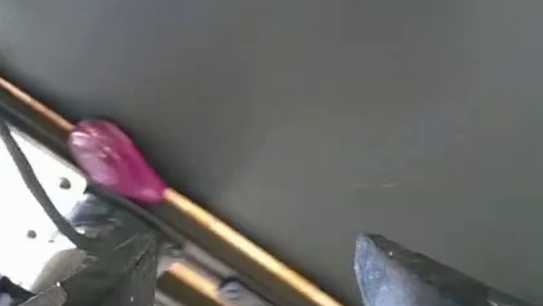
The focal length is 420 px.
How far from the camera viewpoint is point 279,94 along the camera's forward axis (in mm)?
211

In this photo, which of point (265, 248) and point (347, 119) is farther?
point (265, 248)

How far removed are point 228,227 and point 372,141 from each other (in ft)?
0.333

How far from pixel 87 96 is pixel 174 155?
5.8 centimetres

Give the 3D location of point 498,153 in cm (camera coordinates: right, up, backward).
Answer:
(11.1, -0.1, -22.1)

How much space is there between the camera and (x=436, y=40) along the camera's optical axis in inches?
7.62

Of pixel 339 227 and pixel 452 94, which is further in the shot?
pixel 339 227

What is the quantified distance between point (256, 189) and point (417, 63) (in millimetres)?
105

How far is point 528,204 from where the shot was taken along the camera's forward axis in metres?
0.236

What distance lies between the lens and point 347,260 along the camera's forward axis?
26.8 centimetres

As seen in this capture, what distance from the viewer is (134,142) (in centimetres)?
23.2

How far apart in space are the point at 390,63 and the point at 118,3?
0.422 ft

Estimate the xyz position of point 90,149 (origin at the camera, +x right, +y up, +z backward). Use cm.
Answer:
(-9.5, 0.2, -21.0)

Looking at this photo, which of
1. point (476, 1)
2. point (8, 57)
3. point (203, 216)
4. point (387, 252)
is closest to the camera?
point (387, 252)

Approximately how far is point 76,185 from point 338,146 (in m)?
0.141

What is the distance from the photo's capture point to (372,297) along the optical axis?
9.6 centimetres

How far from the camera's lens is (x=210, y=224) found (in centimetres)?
25.4

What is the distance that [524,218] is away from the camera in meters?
0.242

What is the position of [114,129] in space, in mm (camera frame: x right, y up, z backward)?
(-85, 13, -218)

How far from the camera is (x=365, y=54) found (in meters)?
0.198

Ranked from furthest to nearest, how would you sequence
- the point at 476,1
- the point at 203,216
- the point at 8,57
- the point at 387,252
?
1. the point at 203,216
2. the point at 8,57
3. the point at 476,1
4. the point at 387,252

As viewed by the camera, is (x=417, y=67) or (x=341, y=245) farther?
(x=341, y=245)

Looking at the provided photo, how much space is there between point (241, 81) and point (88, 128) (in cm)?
8.5
